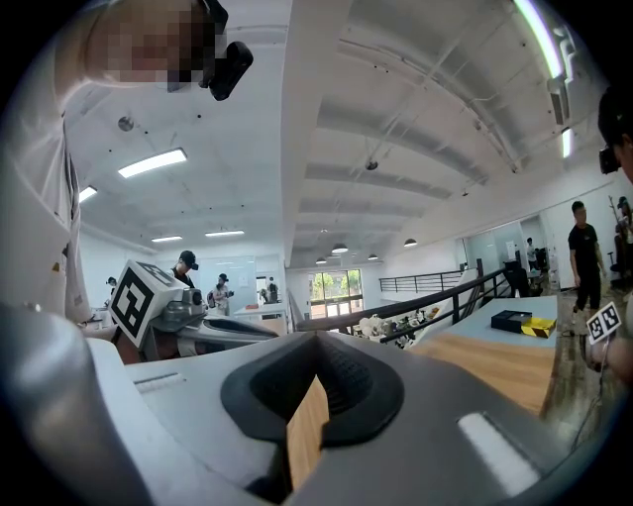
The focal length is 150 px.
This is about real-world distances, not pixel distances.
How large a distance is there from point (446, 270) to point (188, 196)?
365.06 inches

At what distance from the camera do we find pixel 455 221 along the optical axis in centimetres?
440.8

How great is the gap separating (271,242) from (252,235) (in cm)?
78.2

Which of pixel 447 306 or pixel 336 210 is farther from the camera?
pixel 336 210

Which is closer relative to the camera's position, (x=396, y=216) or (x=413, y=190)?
(x=413, y=190)

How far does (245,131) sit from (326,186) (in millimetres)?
2460

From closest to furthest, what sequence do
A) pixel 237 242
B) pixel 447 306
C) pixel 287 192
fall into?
pixel 287 192
pixel 447 306
pixel 237 242

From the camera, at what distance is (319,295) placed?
657.4cm

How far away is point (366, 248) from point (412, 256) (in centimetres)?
229.6

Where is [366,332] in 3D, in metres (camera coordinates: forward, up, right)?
(0.651, -0.381, 0.238)

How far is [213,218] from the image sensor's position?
4.560 metres

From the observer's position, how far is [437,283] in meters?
5.278

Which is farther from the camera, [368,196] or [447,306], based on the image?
[368,196]

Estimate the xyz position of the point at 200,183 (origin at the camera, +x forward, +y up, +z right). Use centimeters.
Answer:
(300.1, 173.3, -286.9)

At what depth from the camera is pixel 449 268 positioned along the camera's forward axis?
4844 millimetres

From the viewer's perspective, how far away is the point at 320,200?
15.467ft

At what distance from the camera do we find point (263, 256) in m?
5.397

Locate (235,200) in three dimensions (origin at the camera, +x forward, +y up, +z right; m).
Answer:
(3.952, 1.537, -2.363)

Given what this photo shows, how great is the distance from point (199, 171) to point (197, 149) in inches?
26.50

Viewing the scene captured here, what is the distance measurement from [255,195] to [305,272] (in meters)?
3.972

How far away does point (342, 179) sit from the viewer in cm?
348.2

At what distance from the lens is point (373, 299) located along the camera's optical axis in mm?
6919

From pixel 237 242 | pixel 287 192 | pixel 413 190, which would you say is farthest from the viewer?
pixel 237 242
